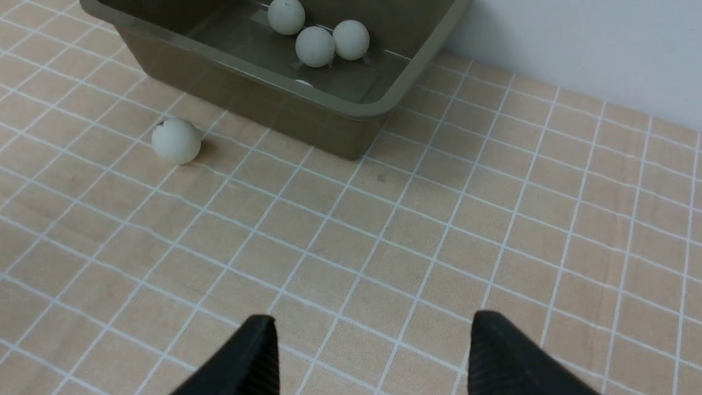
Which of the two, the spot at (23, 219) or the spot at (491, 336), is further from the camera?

The spot at (23, 219)

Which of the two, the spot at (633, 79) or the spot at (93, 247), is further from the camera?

The spot at (633, 79)

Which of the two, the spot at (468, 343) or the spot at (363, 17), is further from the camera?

The spot at (363, 17)

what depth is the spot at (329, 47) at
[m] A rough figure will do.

About 0.57 m

